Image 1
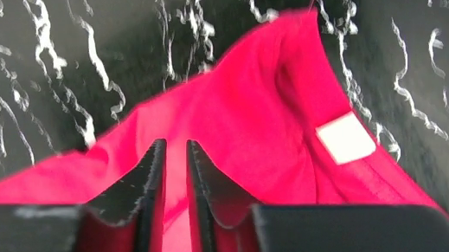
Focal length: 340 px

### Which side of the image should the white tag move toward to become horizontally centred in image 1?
left

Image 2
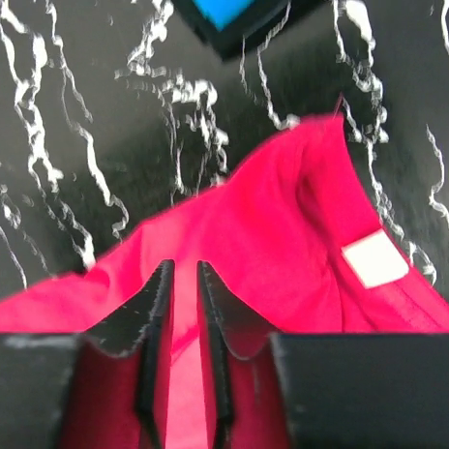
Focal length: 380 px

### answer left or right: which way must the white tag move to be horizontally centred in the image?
left

